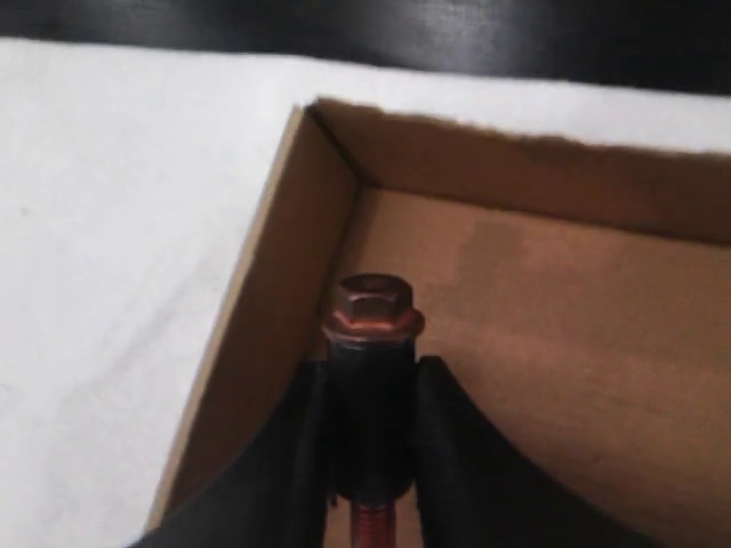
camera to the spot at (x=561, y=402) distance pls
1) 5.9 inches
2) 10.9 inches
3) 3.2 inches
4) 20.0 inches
1)
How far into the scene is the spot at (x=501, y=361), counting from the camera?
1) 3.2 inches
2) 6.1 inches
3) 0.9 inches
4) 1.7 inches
2)
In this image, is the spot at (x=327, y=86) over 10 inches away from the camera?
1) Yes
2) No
2)
